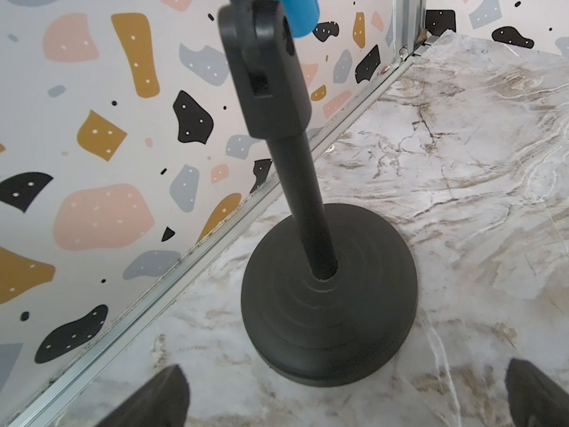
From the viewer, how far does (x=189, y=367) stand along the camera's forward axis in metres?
0.21

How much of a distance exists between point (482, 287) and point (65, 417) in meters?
0.25

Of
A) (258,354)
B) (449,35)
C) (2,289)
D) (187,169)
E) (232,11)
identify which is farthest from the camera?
(449,35)

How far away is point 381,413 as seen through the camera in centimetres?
16.5

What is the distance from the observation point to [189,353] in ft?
0.71

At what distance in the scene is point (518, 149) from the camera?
0.24m

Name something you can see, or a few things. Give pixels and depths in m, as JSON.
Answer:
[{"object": "black stand", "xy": [329, 296], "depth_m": 0.193}]

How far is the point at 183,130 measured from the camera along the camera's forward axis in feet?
0.89

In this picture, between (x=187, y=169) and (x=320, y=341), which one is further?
(x=187, y=169)

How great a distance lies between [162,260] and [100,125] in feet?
0.39

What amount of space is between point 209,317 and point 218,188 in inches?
4.86

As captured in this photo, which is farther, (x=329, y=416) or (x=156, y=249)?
(x=156, y=249)

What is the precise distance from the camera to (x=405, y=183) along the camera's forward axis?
24.8 centimetres

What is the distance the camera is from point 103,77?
8.81 inches

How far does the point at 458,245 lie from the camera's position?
205mm

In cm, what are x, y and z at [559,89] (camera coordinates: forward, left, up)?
(26.7, -27.1, 11.5)

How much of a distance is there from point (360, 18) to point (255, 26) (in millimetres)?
322

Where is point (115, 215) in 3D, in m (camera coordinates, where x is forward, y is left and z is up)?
(0.266, 0.119, 0.000)
